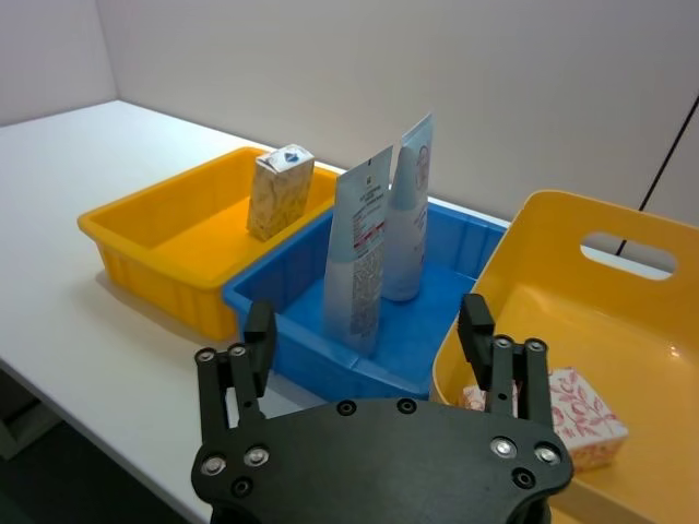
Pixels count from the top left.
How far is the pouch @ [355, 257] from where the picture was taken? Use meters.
0.294 meters

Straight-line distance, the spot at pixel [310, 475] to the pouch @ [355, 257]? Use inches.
7.9 inches

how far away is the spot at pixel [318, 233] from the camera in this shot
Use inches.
15.8 inches

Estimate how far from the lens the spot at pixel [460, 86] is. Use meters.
0.497 meters

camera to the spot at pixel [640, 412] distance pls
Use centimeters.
32.9 centimeters

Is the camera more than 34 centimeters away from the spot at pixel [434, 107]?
Yes

